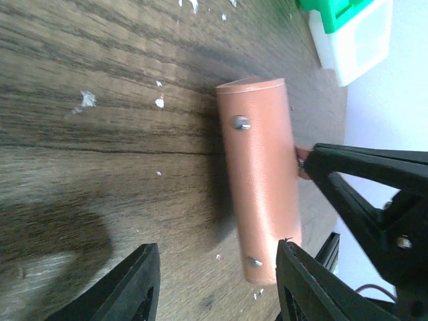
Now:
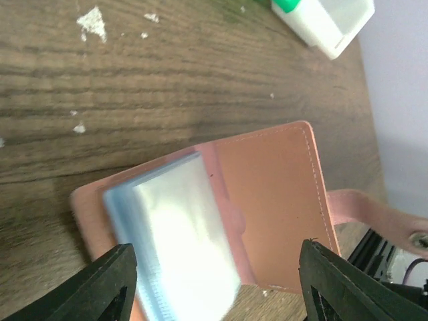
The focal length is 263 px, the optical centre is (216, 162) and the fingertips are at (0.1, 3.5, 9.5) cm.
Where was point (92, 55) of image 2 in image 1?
[183, 24]
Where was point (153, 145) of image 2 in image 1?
[210, 135]
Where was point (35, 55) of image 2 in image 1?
[139, 7]
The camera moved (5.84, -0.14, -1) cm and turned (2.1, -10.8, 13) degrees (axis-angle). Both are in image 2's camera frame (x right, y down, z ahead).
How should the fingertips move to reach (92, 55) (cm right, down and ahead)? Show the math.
Same point in image 1: (183, 24)
Lens distortion: small
With the camera's turn undone = (183, 24) rotated by (-2.1, 10.8, -13) degrees = (204, 43)
Disparity in x = 204 − 92 = 112 px
Pixels from centre = 204 − 216 = -12 px
Depth = (focal length × move right − pixels from centre × move ahead) ÷ disparity = (263 × 5.84 − (-12) × (-1)) ÷ 112 = (1535.92 − 12) ÷ 112 = 1523.92 ÷ 112 = 13.6 cm
Right of the camera = (x − centre x) × depth ÷ focal length = (92 − 216) × 13.6 ÷ 263 = -6.4 cm
Down from the camera = (y − centre y) × depth ÷ focal length = (55 − 162) × 13.6 ÷ 263 = -5.5 cm
Offset = (right, down, depth) − fingertips = (-6.4, -5.5, 13.6) − (0.1, 3.5, 9.5) = (-6.5, -9.0, 4.1) cm
Would closing now pinch that exact spot? no
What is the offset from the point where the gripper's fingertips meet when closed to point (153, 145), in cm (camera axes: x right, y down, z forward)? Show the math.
Same point in image 1: (210, 135)
Lens distortion: small
With the camera's turn undone = (210, 135) rotated by (-2.1, 10.8, -13) degrees = (255, 141)
Disparity in x = 255 − 153 = 102 px
Pixels from centre = 255 − 216 = 39 px
Depth = (focal length × move right − pixels from centre × move ahead) ÷ disparity = (263 × 5.84 − 39 × (-1)) ÷ 102 = (1535.92 − (-39)) ÷ 102 = 1574.92 ÷ 102 = 15.4 cm
Right of the camera = (x − centre x) × depth ÷ focal length = (153 − 216) × 15.4 ÷ 263 = -3.7 cm
Down from the camera = (y − centre y) × depth ÷ focal length = (145 − 162) × 15.4 ÷ 263 = -1.0 cm
Offset = (right, down, depth) − fingertips = (-3.7, -1.0, 15.4) − (0.1, 3.5, 9.5) = (-3.8, -4.5, 5.9) cm
Would closing now pinch that exact spot? no
